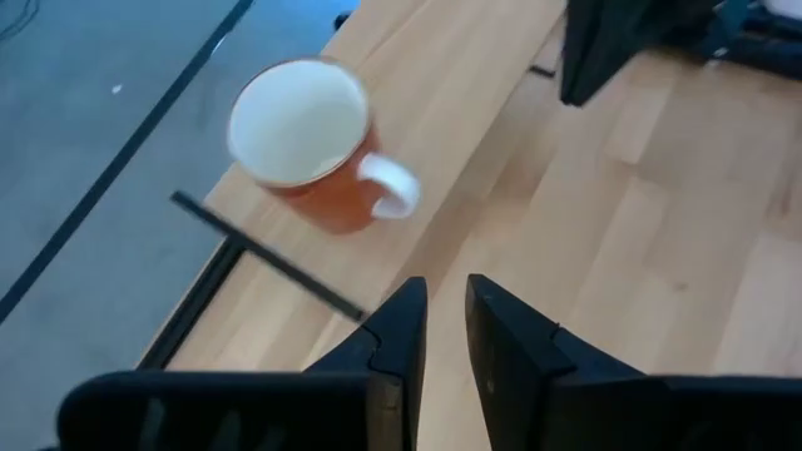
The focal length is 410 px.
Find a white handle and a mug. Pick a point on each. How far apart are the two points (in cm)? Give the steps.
White handle: pixel (382, 171), depth ≈ 24.9 cm
Mug: pixel (305, 145), depth ≈ 24.0 cm
Gap in the image plane ≈ 4.7 cm
Depth gap = 24.9 - 24.0 = 0.9 cm
Total distance = sqrt(gap in the image plane^2 + depth gap^2) = sqrt(4.7^2 + 0.9^2) = 4.8 cm
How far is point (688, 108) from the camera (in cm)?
50.0
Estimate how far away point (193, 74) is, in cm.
175.3
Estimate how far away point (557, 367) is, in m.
0.062
